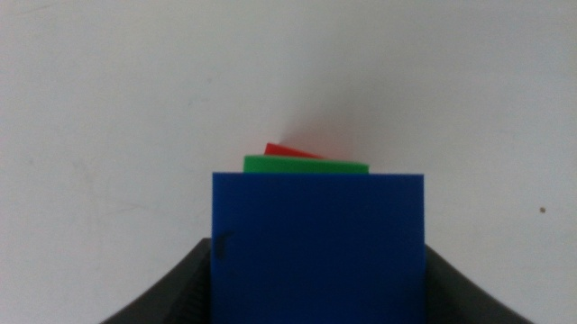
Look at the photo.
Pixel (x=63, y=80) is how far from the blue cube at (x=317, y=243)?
24.1 cm.

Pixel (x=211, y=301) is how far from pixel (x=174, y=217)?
17.5 cm.

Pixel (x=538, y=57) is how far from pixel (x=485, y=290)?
14.9 cm.

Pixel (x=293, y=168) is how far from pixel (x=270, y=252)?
13.8 cm.

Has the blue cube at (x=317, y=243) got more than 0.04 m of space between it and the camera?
Yes.

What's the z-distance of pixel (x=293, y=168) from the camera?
23.5 cm.

